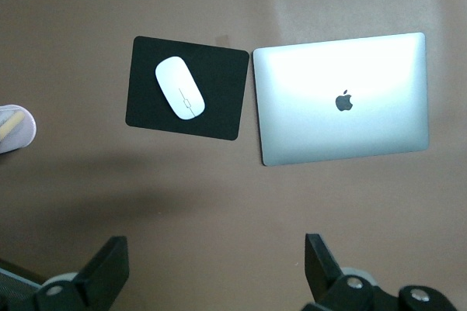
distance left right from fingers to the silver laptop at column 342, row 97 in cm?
For the silver laptop at column 342, row 97: 19.7 cm right.
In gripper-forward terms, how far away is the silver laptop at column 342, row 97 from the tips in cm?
Around 38.0 cm forward.
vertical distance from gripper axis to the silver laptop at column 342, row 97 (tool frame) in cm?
8.4 cm up.
